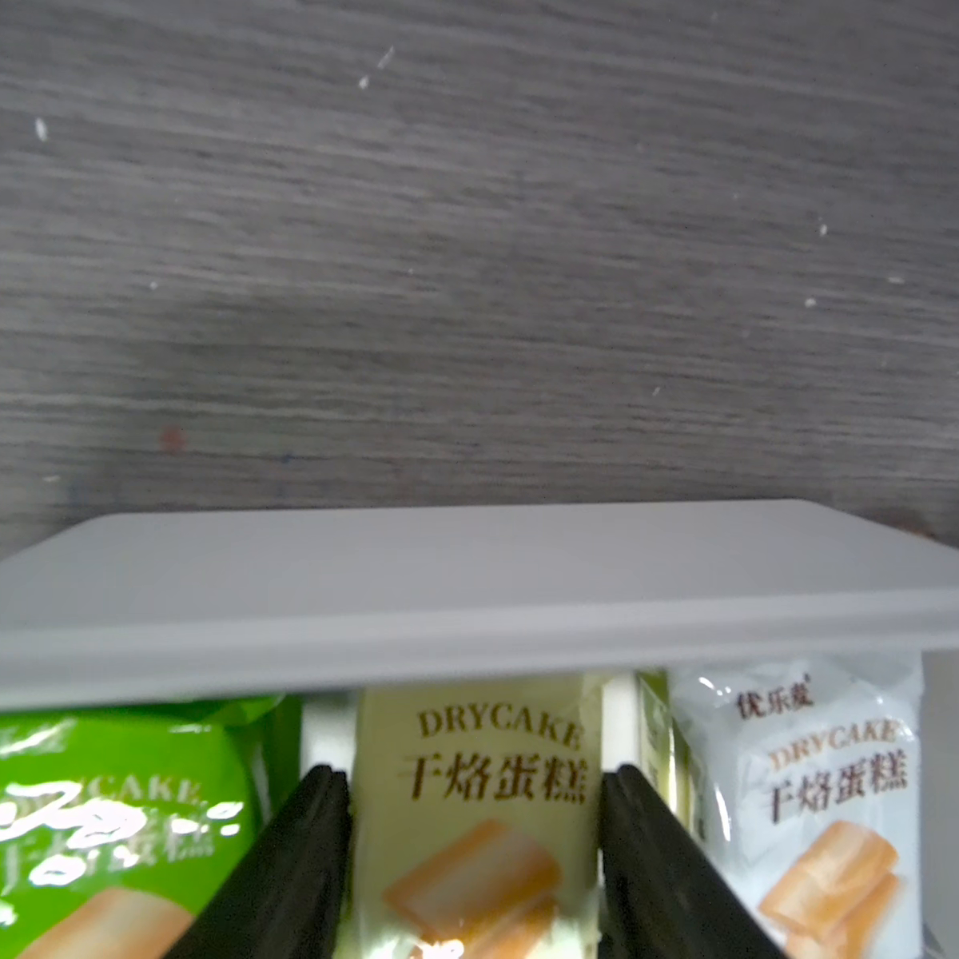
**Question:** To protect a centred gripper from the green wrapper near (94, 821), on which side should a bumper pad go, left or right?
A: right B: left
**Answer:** B

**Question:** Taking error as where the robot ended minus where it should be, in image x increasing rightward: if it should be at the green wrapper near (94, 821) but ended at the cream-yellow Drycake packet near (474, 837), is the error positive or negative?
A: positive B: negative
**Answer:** A

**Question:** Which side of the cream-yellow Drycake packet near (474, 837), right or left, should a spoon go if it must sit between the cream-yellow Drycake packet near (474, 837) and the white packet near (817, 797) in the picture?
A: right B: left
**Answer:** A

